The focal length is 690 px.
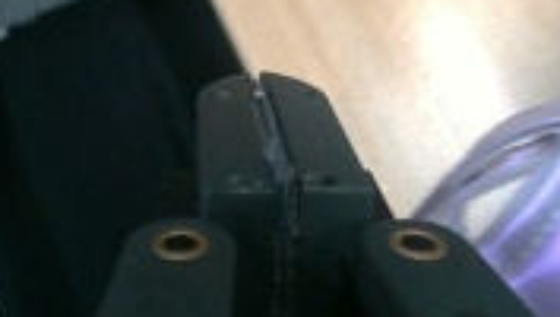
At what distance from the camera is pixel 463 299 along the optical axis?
68mm

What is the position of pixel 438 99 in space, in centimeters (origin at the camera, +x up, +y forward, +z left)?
(1.5, 17.5, -3.8)

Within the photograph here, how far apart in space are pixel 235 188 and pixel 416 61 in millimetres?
109

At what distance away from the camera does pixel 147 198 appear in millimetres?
249

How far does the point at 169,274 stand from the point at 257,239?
0.059 feet

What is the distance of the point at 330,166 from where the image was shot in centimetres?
8.5

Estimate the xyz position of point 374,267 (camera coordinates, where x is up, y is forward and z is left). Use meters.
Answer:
(-0.011, 0.073, -0.009)

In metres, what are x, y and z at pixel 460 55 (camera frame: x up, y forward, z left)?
(0.026, 0.178, -0.045)

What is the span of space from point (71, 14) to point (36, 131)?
6.4 centimetres

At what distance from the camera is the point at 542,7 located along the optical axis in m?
0.18

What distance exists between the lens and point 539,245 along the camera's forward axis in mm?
133

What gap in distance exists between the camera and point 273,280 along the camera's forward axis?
0.09 meters

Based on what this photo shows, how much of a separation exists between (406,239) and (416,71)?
4.20 inches

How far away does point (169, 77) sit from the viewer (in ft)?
0.88

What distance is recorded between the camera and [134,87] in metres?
0.27

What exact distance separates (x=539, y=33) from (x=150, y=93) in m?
0.15

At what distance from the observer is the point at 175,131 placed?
0.848 ft

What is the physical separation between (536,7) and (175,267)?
0.14 metres
